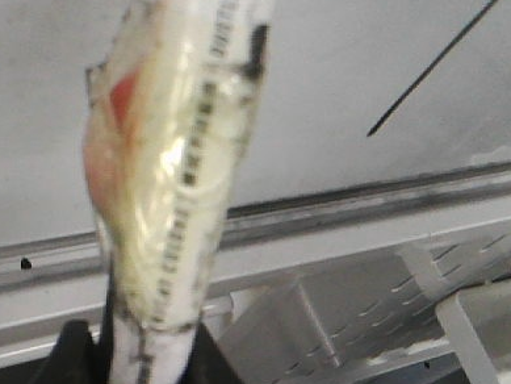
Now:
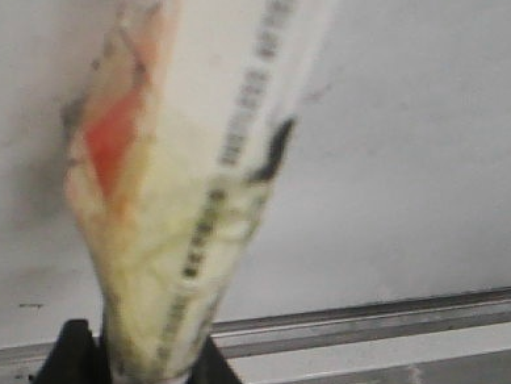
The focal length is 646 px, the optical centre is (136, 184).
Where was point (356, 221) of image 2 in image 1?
hidden
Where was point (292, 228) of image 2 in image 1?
hidden
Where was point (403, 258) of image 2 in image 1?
[271, 154]
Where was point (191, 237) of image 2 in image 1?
moved
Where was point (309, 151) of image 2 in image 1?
hidden
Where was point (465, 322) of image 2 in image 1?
[331, 219]
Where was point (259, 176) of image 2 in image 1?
moved
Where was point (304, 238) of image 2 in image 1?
hidden
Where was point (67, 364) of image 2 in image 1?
on the gripper
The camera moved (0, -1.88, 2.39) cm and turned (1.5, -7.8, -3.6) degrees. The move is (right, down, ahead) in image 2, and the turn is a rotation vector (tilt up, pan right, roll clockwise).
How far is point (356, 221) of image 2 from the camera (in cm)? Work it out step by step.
Same point in image 1: hidden, so can't triangulate
Estimated depth ≈ 13.5 cm
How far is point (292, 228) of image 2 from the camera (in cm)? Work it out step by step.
Same point in image 1: hidden, so can't triangulate
Estimated depth ≈ 13.3 cm
